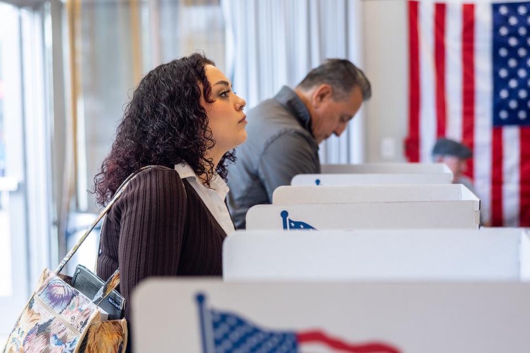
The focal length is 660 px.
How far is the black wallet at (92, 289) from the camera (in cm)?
114.1
